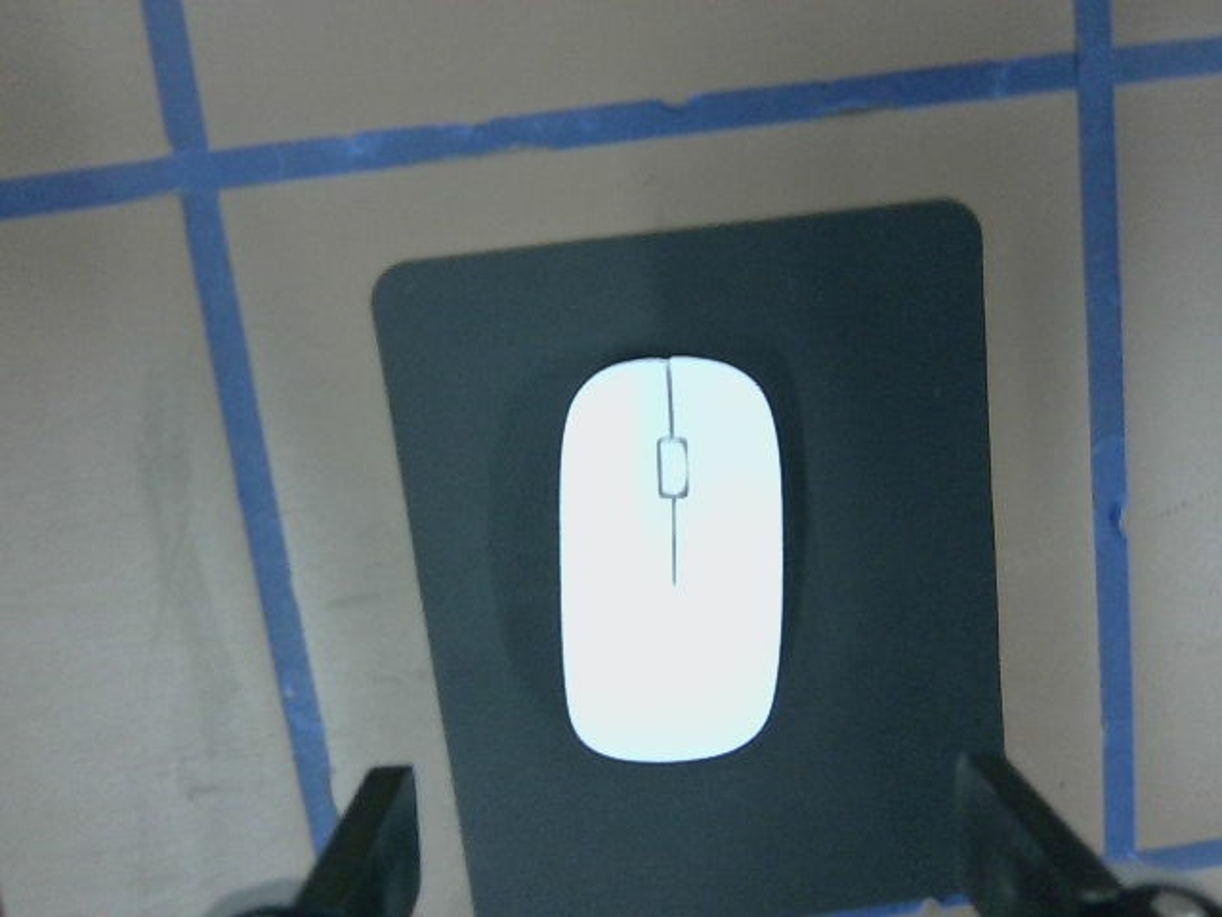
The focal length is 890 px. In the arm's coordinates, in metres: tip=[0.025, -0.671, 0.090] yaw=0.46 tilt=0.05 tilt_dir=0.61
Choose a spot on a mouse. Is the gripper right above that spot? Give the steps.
Mouse: at (673, 539)
Spot straight below the gripper: (643, 638)
Error right in the image ~ 0.008 m
Error up in the image ~ 0.028 m
Image right, in the arm's axes = (cos(yaw), sin(yaw)) = (cos(0.46), sin(0.46)) = (0.896, 0.444)
Image up, in the arm's axes = (-sin(yaw), cos(yaw)) = (-0.444, 0.896)
Move = error right * image right + error up * image up = 0.008 * (0.896, 0.444) + 0.028 * (-0.444, 0.896) = (-0.005, 0.029) m
Goal = tip + move = (0.025, -0.671) + (-0.005, 0.029) = (0.020, -0.642) m
Distance to move = sqrt((-0.005)**2 + 0.029**2) = 0.029 m
Lined up (within 0.02 m)? 0.029 >= 0.02, so no
